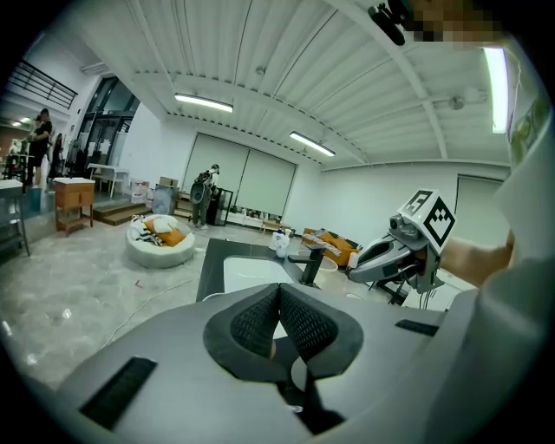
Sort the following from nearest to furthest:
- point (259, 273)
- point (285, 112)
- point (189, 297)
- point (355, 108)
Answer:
point (259, 273) < point (189, 297) < point (355, 108) < point (285, 112)

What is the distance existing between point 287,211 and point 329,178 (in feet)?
6.451

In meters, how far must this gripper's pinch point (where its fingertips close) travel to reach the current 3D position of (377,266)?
0.147

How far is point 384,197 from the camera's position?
2.618 meters

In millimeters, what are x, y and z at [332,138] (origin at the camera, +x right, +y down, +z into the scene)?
(1207, -1805, 2474)

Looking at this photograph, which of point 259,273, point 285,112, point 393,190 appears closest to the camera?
point 259,273

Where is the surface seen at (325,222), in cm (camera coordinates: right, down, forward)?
(165.0, 5.7, 433.2)

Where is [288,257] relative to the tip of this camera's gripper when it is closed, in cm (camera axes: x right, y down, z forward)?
(3.5, 9.3, 39.4)

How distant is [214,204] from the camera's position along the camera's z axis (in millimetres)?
3435

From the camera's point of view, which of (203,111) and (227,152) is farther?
(227,152)

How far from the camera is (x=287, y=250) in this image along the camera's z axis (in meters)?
0.772

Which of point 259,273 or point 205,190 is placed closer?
point 259,273

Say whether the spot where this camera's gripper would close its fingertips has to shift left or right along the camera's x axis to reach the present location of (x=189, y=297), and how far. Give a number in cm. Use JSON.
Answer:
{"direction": "left", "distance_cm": 86.3}

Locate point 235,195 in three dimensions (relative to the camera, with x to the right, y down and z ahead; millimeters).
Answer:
(-1366, -826, 4142)

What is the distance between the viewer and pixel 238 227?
4.000m

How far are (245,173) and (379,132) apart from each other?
3.737 metres

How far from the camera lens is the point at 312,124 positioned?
226.1cm

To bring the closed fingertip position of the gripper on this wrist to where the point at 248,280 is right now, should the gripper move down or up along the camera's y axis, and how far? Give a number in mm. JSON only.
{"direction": "down", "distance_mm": 241}

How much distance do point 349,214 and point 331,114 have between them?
2.610 metres

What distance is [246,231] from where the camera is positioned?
379.3 centimetres

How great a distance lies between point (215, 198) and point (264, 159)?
6.742 ft

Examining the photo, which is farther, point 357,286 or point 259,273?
point 357,286

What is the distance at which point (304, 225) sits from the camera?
5110 millimetres

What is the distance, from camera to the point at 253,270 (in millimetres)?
644

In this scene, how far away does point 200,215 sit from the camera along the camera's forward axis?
2816mm

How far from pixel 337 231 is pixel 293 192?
2.036 metres

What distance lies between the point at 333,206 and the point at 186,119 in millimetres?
5472
